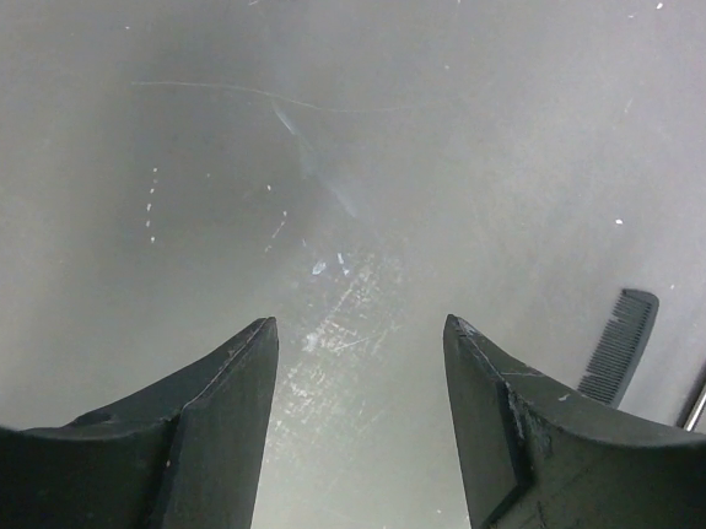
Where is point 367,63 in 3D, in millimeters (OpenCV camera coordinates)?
(6, -81, 194)

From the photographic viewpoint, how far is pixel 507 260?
23.8 centimetres

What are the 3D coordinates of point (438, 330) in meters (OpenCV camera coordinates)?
(0.042, 0.032, 0.234)

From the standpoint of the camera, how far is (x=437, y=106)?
20.8 cm

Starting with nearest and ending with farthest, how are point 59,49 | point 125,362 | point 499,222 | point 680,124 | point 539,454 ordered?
point 539,454 → point 59,49 → point 125,362 → point 499,222 → point 680,124

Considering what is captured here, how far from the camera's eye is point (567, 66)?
8.83 inches

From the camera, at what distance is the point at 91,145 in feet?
0.56

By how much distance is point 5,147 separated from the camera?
16.1 centimetres

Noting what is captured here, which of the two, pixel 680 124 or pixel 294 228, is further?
pixel 680 124

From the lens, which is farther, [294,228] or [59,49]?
[294,228]

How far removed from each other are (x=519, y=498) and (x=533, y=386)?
0.068 feet

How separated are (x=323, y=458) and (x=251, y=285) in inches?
3.71

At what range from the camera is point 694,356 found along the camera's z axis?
30.1cm

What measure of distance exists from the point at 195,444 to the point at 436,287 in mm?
164

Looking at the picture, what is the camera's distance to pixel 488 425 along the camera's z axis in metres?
0.10

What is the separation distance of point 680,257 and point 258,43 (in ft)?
0.85

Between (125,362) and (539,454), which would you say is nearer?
(539,454)

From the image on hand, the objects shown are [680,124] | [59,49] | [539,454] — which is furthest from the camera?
[680,124]

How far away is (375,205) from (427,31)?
7.5cm

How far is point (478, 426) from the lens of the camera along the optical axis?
0.346ft

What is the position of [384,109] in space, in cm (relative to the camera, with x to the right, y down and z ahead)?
(1.3, -6.5, 20.1)

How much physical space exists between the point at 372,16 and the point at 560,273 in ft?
0.51

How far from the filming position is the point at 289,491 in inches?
8.95
